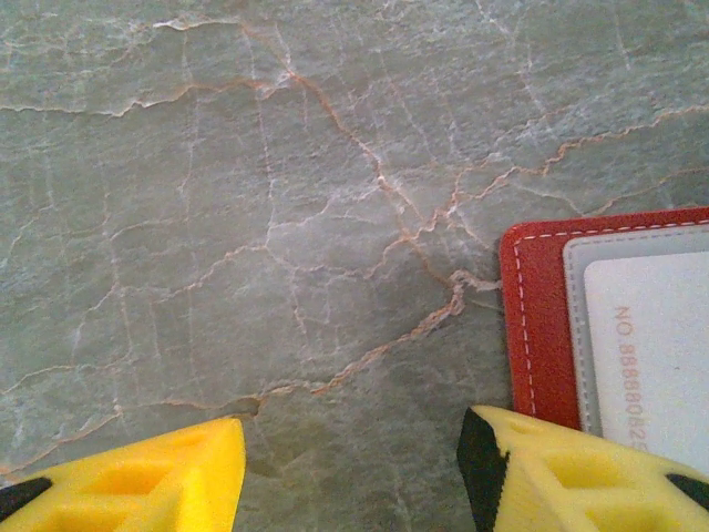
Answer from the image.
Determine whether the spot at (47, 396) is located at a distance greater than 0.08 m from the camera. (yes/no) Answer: Yes.
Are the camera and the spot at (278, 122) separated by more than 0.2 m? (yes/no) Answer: No.
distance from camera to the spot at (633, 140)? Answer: 0.093 m.
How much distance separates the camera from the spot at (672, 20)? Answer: 0.094 m.
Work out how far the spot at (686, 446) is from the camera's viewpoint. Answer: 0.085 m.
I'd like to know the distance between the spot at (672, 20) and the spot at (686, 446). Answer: 0.089 m.
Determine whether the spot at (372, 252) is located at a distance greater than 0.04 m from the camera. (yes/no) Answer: Yes.
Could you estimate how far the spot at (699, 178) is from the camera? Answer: 0.090 m.
